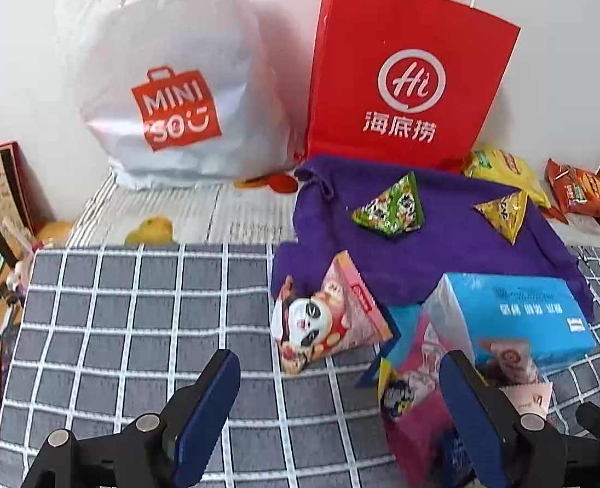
[request] How far away does the point at (569, 321) sit from the point where this was shot?
[reply] approximately 22.6 centimetres
[request] How far is the point at (203, 45) beyond the point at (154, 448) as seen from the camera?
[reply] approximately 21.1 centimetres
[request] Give the depth of the point at (170, 42) relative to the camera.
[reply] approximately 26.5 centimetres
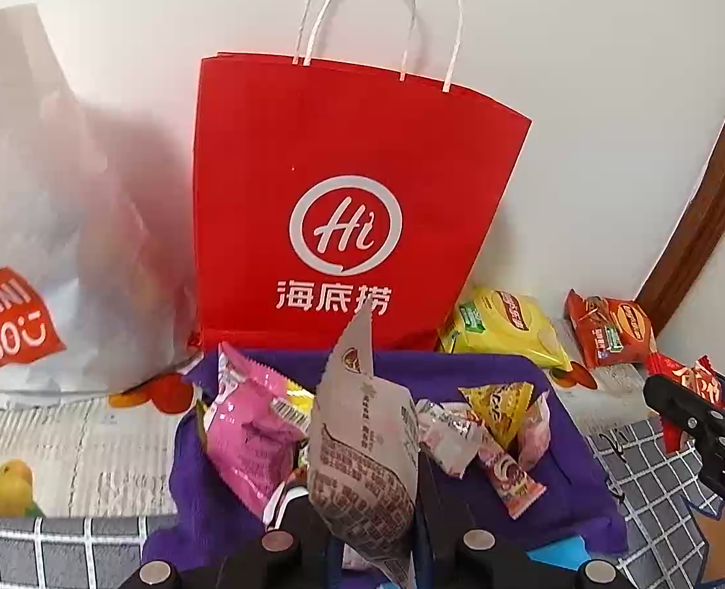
[request] How far away does the point at (707, 332) sit from the point where this was shot?
[reply] approximately 47.9 centimetres
[request] How far is the point at (599, 76) beyond the point at (142, 362) as seen from the camera?
[reply] approximately 4.6 centimetres
[request] Give the depth of the point at (565, 321) relative to the camera.
[reply] approximately 57.2 centimetres
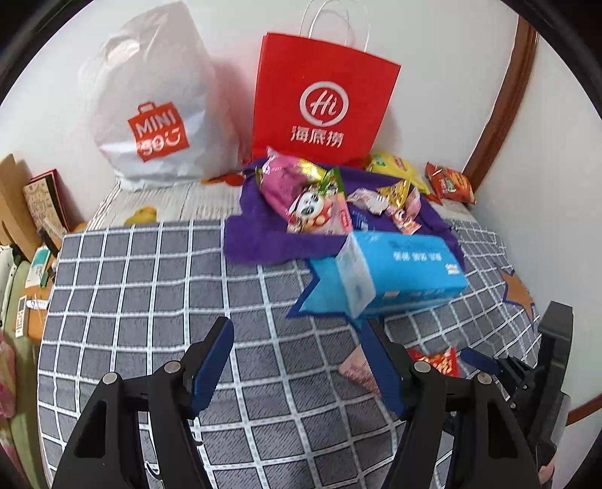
[request] How far away does the point at (279, 233) sit from the point where this was shot?
[reply] approximately 25.6 centimetres
[request] Give the depth of the point at (392, 94) relative to the camera.
[reply] approximately 39.7 centimetres
